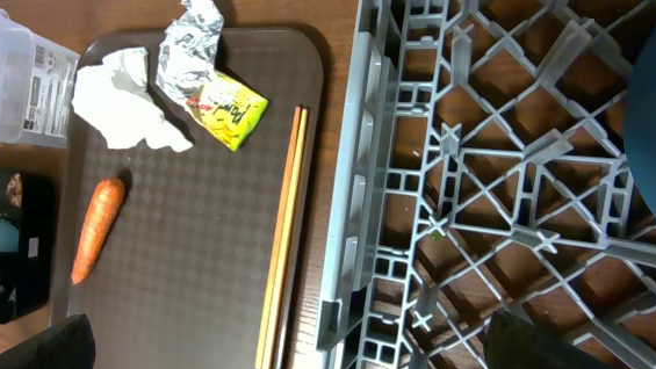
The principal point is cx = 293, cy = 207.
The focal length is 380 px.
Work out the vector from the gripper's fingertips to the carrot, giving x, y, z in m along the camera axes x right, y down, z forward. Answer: (-0.209, -0.012, 0.306)
